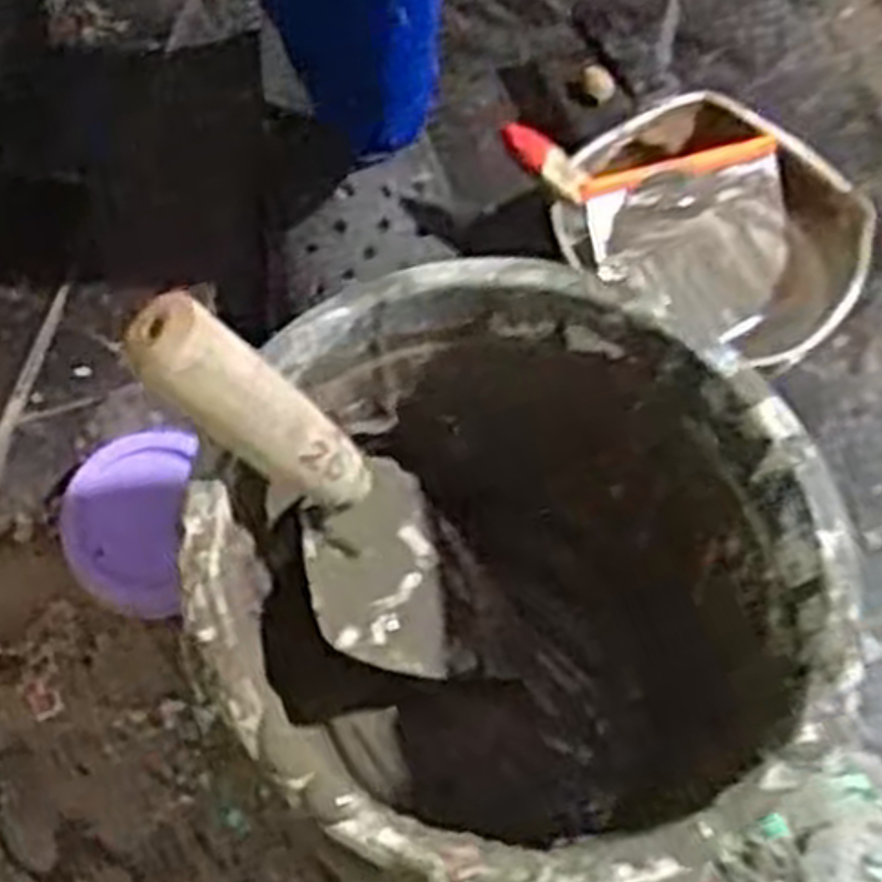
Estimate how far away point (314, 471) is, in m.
0.57
